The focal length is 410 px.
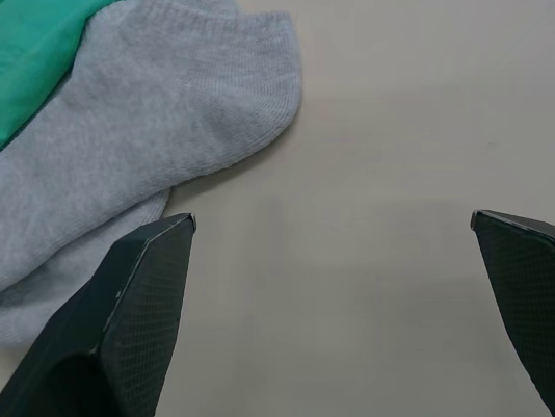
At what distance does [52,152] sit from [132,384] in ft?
0.455

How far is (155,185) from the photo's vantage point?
0.154m

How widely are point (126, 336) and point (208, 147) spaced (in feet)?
0.331

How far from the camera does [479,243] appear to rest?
98mm

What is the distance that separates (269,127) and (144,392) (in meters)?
0.103

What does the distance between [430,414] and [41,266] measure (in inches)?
5.45

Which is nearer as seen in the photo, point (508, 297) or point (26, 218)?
point (508, 297)

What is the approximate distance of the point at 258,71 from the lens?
0.529 feet

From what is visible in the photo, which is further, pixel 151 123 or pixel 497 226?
pixel 151 123

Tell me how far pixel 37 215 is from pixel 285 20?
12.7 cm

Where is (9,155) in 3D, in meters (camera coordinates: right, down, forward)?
(-0.118, -0.023, 0.182)

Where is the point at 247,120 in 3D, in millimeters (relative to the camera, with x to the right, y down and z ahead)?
(-11, -33, 154)

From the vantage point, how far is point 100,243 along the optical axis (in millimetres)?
149

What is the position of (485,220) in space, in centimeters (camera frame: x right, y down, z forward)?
(5.0, 0.3, 9.6)

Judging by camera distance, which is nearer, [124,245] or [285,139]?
[124,245]

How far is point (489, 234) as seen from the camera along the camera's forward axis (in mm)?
94

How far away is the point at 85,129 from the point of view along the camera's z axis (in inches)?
6.71

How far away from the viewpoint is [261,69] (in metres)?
0.161

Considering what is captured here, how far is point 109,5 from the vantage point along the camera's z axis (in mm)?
189

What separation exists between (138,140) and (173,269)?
0.091 m

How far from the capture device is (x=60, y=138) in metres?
0.173
